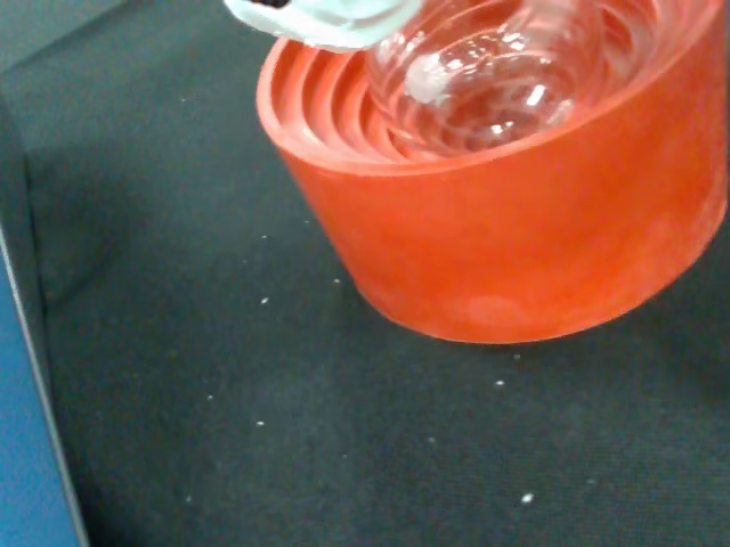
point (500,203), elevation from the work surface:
39 mm
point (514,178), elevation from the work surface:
44 mm
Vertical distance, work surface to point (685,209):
17 mm
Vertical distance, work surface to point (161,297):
0 mm
